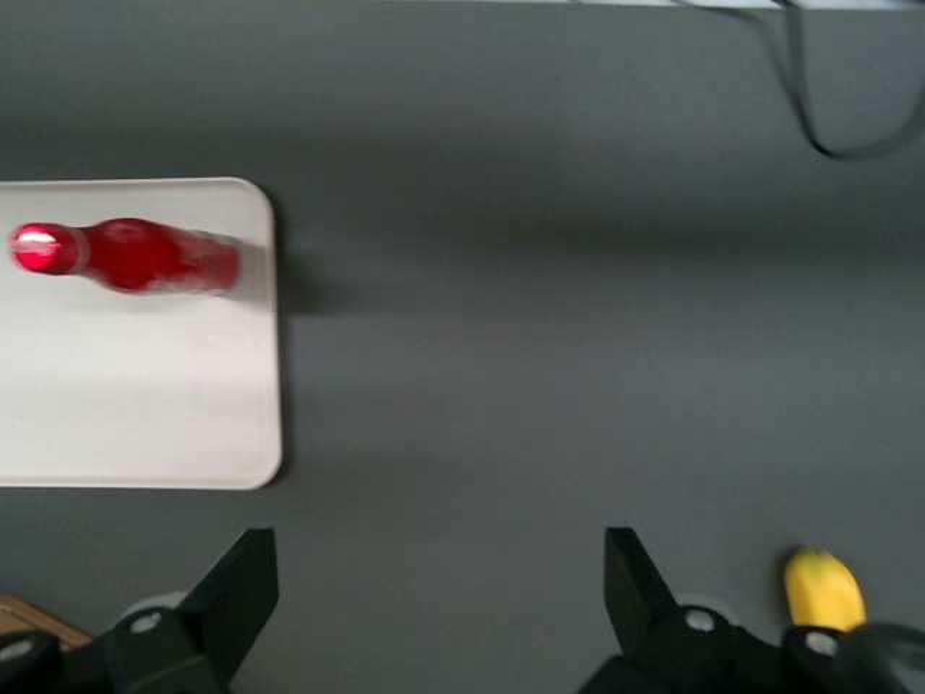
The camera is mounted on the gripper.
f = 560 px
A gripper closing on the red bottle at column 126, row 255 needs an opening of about 5cm.
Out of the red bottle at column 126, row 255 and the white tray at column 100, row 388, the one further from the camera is the white tray.
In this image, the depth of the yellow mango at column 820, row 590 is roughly 44cm.
